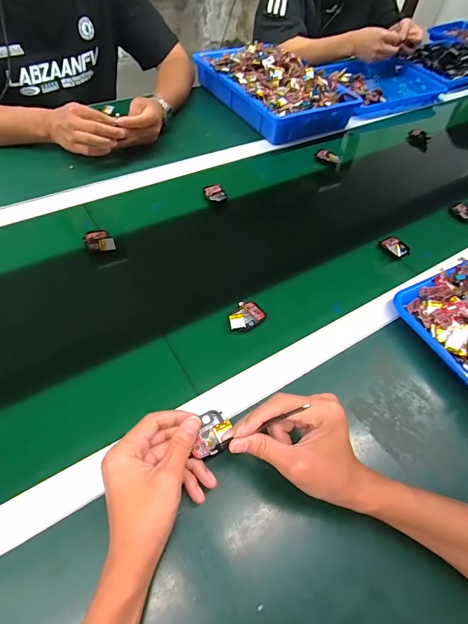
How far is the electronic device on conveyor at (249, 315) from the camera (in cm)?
48.2
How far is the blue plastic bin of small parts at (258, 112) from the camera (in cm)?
83.1
